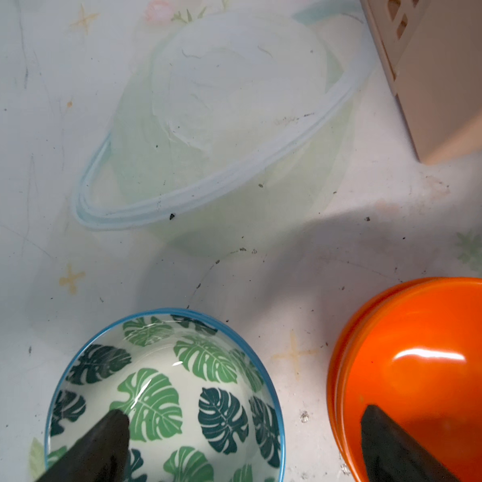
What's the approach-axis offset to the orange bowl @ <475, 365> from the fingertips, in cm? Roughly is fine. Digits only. 5
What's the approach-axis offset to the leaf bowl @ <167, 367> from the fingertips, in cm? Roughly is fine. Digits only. 6
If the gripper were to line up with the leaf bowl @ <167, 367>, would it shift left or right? left
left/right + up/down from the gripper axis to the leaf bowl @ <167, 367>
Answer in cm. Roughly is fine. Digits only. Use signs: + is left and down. (5, 5)
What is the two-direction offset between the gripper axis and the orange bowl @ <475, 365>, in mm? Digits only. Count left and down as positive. (-130, 32)
